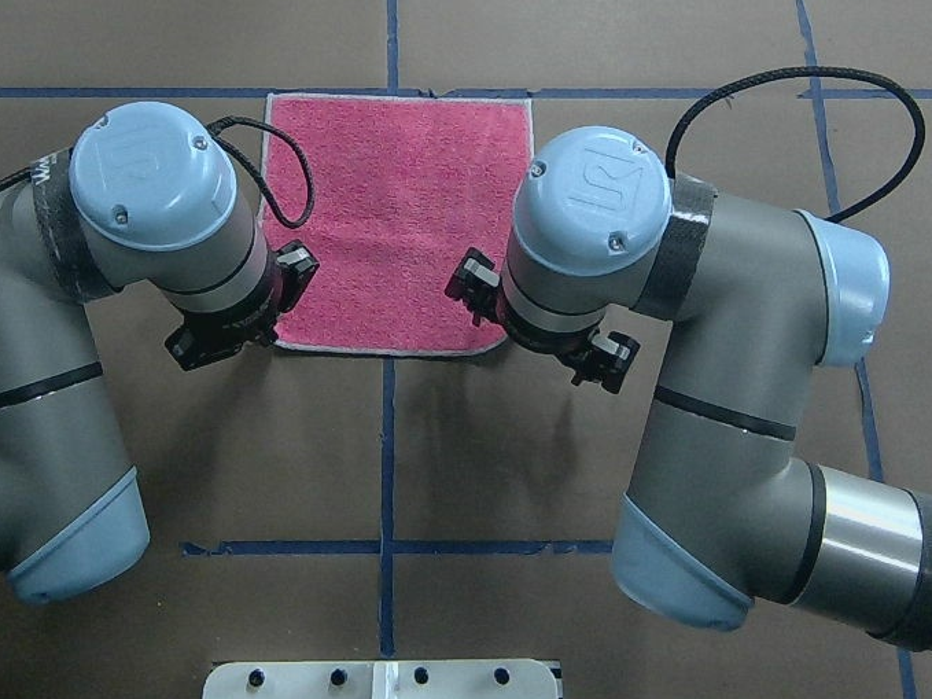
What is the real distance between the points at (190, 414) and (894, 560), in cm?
52.9
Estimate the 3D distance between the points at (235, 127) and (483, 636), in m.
0.48
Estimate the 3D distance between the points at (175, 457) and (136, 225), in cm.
36.7
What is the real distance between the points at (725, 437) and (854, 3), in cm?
61.4
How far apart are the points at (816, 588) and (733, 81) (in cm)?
53.7
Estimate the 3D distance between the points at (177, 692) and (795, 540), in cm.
47.8
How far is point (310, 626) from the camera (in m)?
0.74
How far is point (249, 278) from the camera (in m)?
0.60
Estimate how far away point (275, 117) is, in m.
0.89
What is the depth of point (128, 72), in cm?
90.2
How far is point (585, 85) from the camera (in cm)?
90.0
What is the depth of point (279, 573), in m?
0.75
